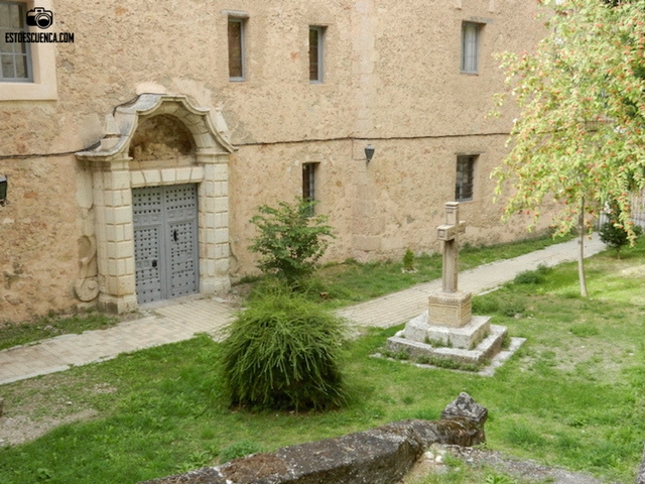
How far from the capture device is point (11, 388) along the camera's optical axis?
849 centimetres

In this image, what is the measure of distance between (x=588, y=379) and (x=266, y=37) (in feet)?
28.8

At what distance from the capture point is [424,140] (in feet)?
53.8

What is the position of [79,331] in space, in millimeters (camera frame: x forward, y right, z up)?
(10789, -3844, -1409)

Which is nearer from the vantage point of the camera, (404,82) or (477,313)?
(477,313)

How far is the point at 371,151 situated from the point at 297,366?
890 cm

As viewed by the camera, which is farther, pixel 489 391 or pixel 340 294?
pixel 340 294

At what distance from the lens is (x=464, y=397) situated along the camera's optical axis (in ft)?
19.6

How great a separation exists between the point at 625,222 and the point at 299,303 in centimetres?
619

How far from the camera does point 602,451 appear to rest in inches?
246

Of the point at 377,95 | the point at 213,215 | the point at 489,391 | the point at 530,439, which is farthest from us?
the point at 377,95

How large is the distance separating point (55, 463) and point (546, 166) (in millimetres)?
8811

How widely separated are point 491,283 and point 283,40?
6.57m

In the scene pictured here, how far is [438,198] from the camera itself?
17.0 metres

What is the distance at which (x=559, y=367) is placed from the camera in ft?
29.5

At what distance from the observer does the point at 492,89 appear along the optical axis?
17.6m

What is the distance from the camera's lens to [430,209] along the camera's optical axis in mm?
16875

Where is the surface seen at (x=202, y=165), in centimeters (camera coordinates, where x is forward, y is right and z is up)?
(1273, -225, 142)

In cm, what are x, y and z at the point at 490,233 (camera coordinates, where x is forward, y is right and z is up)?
(1845, 453, 23)

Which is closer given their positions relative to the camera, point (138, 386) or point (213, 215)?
point (138, 386)

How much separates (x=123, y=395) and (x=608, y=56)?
8.90 m

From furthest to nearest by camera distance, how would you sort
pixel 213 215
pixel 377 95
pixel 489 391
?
pixel 377 95 → pixel 213 215 → pixel 489 391

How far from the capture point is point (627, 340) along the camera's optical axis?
10.0m
